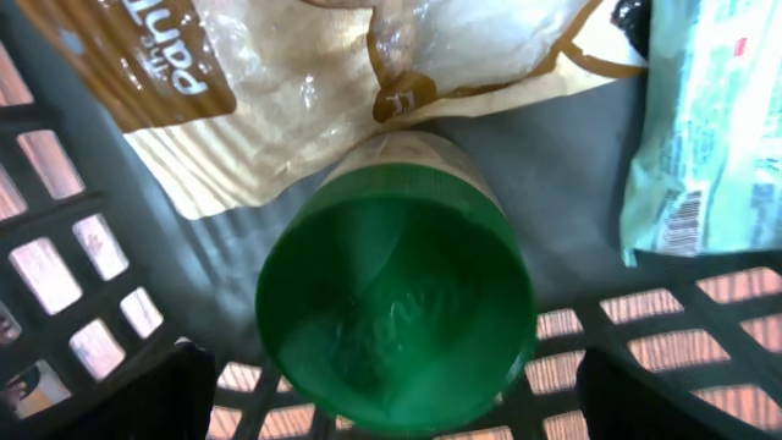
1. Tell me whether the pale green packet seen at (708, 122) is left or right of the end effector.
right
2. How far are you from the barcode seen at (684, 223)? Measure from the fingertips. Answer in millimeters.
121 millimeters
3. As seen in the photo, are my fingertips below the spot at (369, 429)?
no
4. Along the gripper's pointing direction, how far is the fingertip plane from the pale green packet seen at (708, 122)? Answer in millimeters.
57 millimeters
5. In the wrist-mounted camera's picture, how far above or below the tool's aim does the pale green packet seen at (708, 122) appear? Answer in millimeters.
45 millimeters up
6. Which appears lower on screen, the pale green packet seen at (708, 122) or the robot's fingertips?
the robot's fingertips
